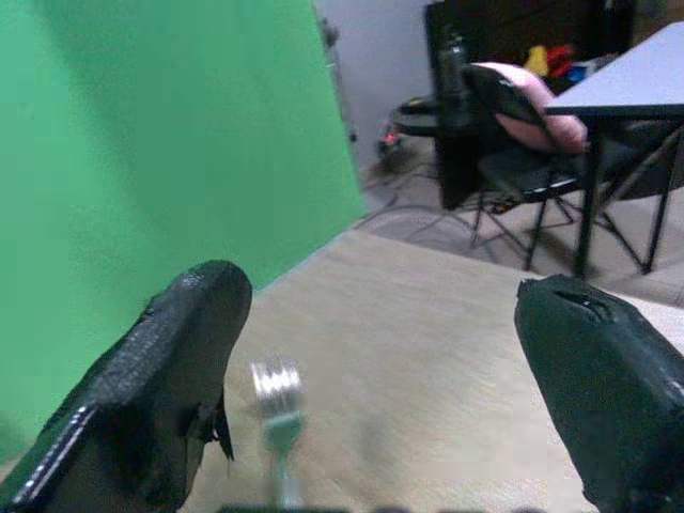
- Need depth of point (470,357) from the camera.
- approximately 11.8 in
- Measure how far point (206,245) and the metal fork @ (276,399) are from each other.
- approximately 5.9 in
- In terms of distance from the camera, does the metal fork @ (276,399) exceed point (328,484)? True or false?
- true
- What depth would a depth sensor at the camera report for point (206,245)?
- approximately 14.9 in
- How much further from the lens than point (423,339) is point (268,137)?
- approximately 2.8 in
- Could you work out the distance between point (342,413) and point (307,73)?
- approximately 12.0 in
